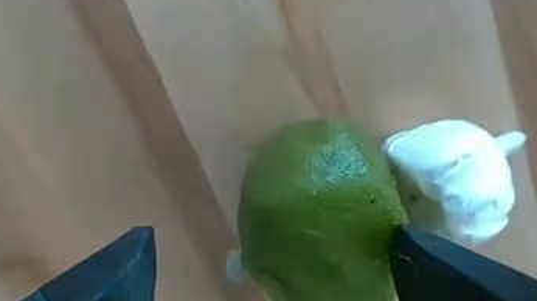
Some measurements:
Looking at the front of a transparency of this image, is the garlic bulb @ [452, 180] on the right or left of the green fruit @ [320, 241]?
a: right b: left
a: right
If the garlic bulb @ [452, 180] started tipping sideways toward the green fruit @ [320, 241], which side of the garlic bulb @ [452, 180], right or left as the camera sees it, would need a brace?
a: left b: right
a: left
